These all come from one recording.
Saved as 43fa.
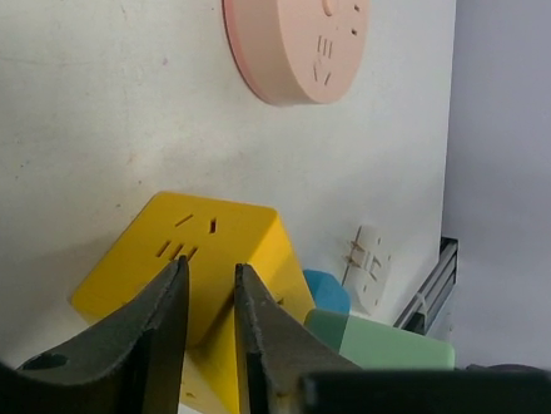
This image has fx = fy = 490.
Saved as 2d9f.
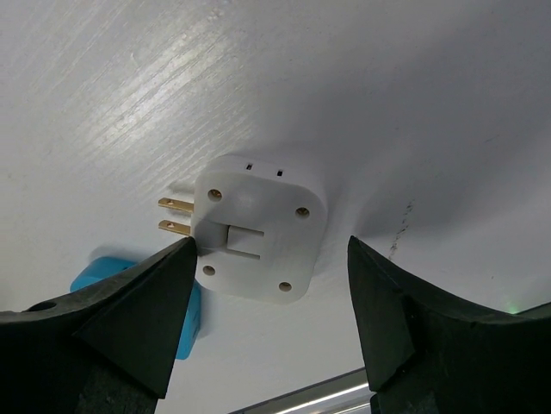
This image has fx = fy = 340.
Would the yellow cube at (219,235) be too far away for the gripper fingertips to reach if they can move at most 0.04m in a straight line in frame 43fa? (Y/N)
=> N
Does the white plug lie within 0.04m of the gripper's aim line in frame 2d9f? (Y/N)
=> Y
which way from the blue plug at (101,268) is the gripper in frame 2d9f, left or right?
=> right
